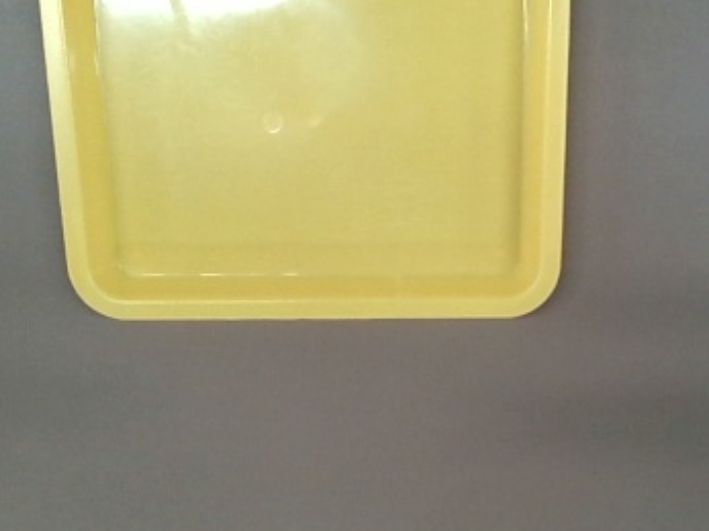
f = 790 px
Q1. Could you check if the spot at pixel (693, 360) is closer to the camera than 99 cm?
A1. Yes

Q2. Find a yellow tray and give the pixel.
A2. (72, 105)

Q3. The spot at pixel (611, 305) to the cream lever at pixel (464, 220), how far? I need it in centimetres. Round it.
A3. Not in frame

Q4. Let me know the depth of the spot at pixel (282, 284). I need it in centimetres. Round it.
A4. 57

